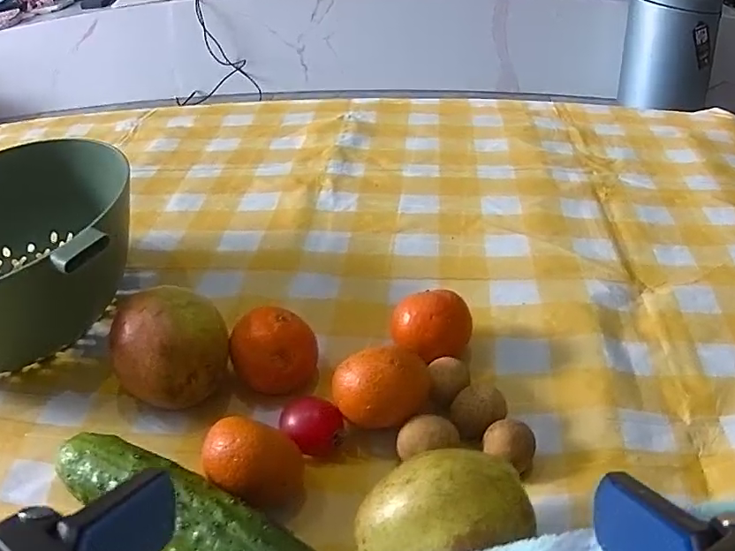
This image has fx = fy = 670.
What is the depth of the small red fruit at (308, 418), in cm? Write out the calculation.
Real size ~ 3.0 cm
Edge pixels: (291, 402), (335, 445)
Size in the image = sqrt((335 - 291)**2 + (445 - 402)**2) = 62 px
Distance from the camera = focal length * real size / size in the image = 670 * 3.0 / 62 = 32.4 cm
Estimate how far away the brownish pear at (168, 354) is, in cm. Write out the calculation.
Real size ~ 6.2 cm
Edge pixels: (168, 286), (168, 410)
Size in the image = 410 - 286 = 124 px
Distance from the camera = focal length * real size / size in the image = 670 * 6.2 / 124 = 33.5 cm
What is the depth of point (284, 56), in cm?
176.5
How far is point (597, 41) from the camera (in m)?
1.689
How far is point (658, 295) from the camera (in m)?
0.407
